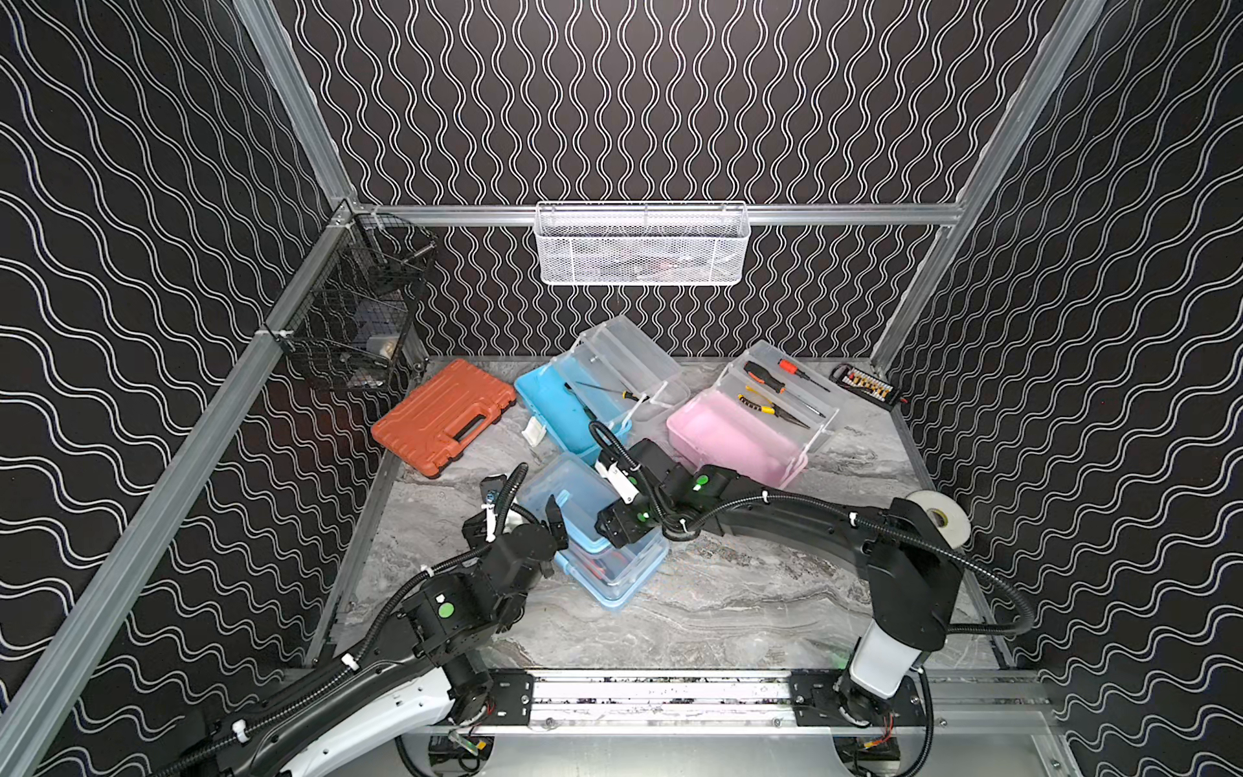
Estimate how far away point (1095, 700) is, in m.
0.673
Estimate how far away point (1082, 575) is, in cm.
70.2
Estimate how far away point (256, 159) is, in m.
0.716
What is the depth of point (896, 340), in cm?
118.0
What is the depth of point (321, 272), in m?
0.812
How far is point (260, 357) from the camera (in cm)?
68.5
